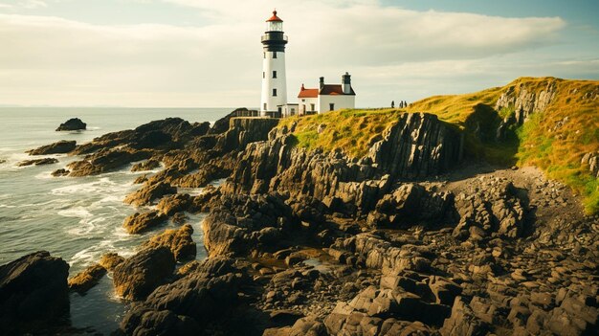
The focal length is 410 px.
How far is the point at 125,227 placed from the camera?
4059cm

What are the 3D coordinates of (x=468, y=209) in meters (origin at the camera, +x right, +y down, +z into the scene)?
(16.00, 3.90, 38.66)

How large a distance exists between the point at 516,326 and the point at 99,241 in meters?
33.3

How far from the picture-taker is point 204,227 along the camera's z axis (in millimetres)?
38219

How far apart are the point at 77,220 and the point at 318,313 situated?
103ft

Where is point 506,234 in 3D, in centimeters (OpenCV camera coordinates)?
(1802, 574, 3550)

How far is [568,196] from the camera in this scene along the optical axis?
37969 millimetres

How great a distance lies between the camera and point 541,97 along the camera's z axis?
2029 inches

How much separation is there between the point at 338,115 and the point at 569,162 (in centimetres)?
3243

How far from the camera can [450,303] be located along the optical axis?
77.6 feet

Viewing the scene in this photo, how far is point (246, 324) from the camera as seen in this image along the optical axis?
75.5 feet

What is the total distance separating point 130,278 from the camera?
88.7 feet

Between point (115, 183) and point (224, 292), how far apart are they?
44.5 meters

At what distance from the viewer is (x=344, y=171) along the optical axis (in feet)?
153

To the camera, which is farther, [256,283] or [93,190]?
[93,190]

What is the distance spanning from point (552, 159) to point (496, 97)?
63.5 ft

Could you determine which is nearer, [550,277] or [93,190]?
[550,277]

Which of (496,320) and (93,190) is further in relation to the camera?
(93,190)

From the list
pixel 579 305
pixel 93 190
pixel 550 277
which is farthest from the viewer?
pixel 93 190

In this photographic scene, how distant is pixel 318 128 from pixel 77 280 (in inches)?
1575

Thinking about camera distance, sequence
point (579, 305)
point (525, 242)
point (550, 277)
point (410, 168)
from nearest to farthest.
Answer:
point (579, 305) < point (550, 277) < point (525, 242) < point (410, 168)

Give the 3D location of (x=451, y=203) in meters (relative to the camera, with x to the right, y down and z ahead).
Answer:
(15.12, 3.53, 40.69)

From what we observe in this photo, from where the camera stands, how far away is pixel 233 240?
33.5 metres
